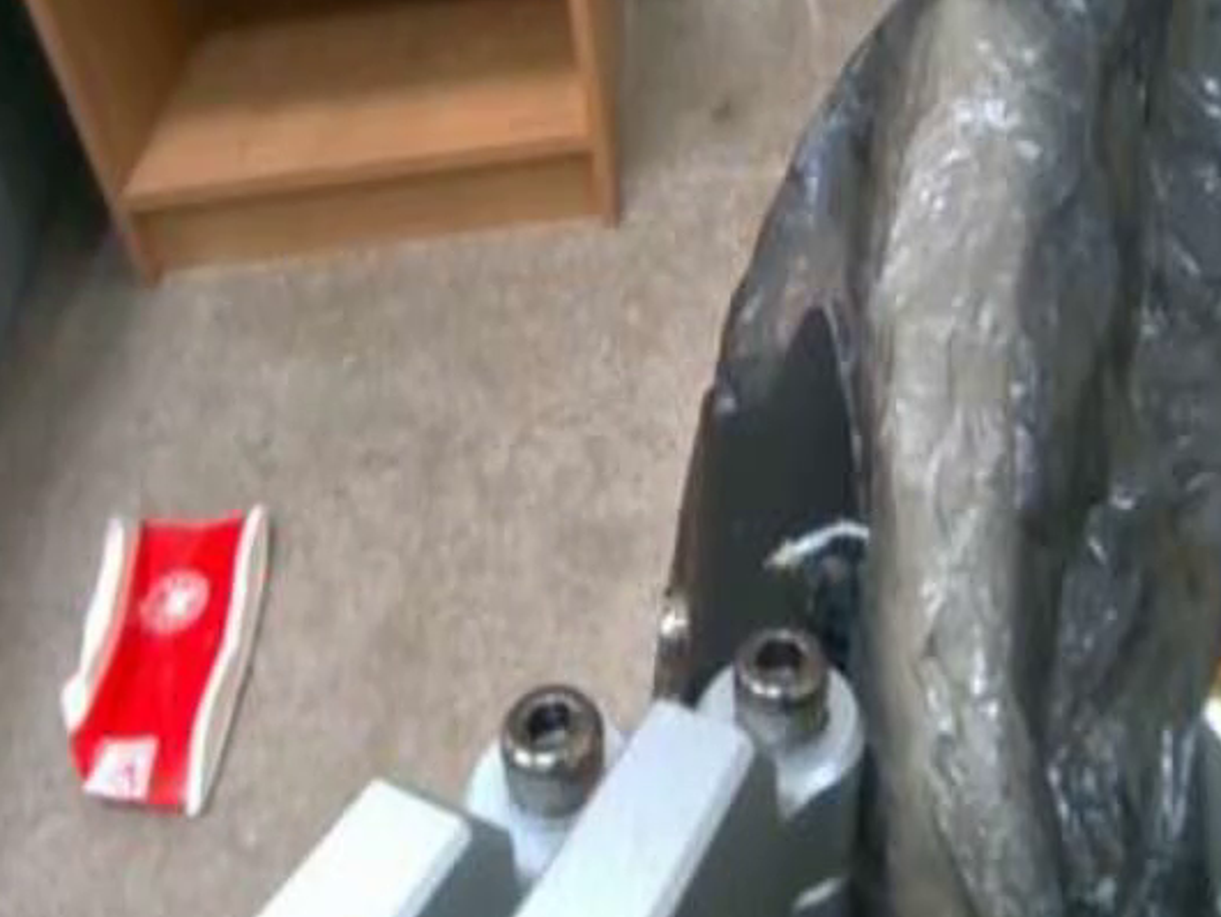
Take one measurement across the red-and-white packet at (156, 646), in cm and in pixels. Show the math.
Actual size ~ 10.5 cm
Edge pixels: (83, 625), (244, 671)
Apparent size = sqrt((244 - 83)**2 + (671 - 625)**2) = 167 px
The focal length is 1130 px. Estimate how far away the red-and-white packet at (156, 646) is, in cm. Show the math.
Distance from the camera = focal length * actual size / apparent size = 1130 * 10.5 / 167 = 71.0 cm
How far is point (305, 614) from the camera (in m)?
0.704
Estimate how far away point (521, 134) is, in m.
0.881
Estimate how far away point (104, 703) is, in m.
0.657
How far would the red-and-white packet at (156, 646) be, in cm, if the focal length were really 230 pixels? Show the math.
Distance from the camera = focal length * actual size / apparent size = 230 * 10.5 / 167 = 14.5 cm
